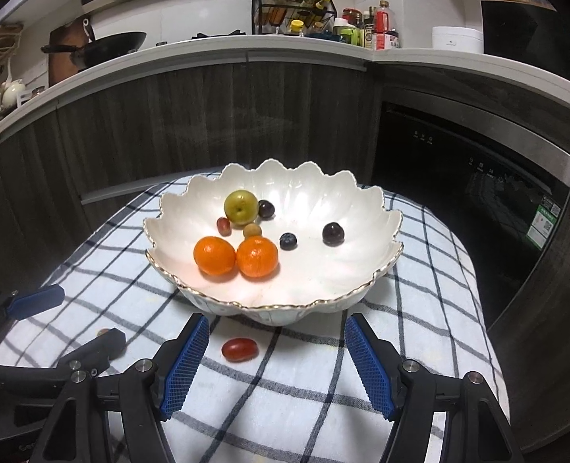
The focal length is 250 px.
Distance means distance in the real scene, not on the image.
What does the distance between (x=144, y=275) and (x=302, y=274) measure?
190 mm

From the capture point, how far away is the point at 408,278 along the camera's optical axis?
262 millimetres

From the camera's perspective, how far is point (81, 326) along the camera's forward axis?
0.18 meters

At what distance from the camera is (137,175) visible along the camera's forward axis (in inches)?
24.93

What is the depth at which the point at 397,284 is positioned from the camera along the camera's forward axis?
256 mm

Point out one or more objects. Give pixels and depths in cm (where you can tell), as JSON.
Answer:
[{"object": "green fruit", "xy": [240, 208], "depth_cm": 31.8}, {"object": "oven", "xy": [491, 174]}, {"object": "white scalloped bowl", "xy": [352, 278], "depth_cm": 24.6}, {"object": "red cherry tomato", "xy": [240, 349], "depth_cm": 17.9}, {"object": "checked cloth", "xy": [424, 334], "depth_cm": 19.5}, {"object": "blueberry", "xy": [288, 241], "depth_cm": 29.4}]

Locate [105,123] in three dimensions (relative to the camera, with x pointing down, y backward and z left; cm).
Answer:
(-32.3, -51.1, 50.6)

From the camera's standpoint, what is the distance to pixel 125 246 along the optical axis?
0.988ft

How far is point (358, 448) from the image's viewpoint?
4.56 inches

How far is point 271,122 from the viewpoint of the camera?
0.66m

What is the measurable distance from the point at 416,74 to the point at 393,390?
2.257ft

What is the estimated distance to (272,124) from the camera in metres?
0.66

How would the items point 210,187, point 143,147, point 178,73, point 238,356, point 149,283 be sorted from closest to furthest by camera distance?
point 238,356, point 149,283, point 210,187, point 178,73, point 143,147

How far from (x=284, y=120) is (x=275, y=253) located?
53.9 centimetres

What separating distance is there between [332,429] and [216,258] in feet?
0.62

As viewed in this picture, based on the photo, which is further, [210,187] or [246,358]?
[210,187]

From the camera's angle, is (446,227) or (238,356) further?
(446,227)

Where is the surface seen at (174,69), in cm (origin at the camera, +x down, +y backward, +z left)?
(-43.7, -49.7, 28.6)
